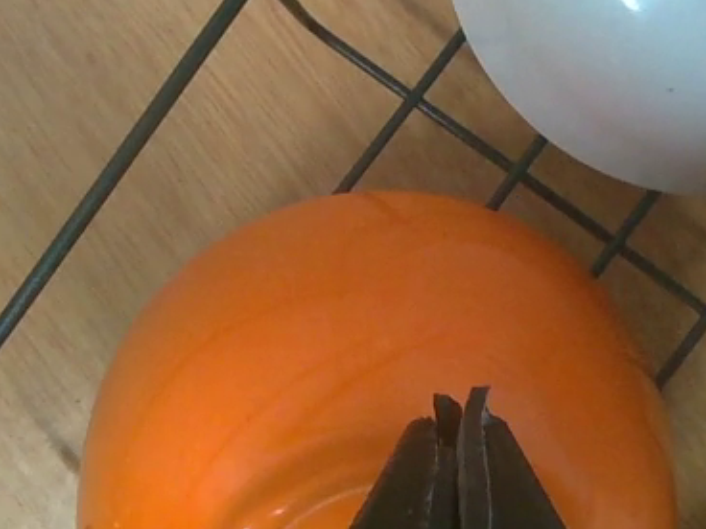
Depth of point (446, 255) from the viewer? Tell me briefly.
0.126 m, roughly.

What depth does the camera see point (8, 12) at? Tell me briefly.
0.188 m from the camera.

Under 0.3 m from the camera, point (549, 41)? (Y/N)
Y

